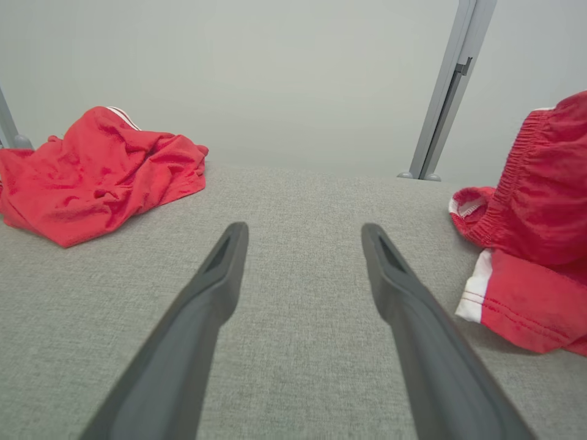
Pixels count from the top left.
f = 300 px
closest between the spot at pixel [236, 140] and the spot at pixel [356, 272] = The spot at pixel [356, 272].
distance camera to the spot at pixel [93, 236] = 0.275 m.
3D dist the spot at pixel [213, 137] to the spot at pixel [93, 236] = 0.485 m.
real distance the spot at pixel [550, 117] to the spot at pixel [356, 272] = 0.198 m.
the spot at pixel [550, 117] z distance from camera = 0.214 m.
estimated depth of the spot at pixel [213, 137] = 0.712 m.
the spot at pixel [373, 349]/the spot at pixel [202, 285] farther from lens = The spot at pixel [373, 349].
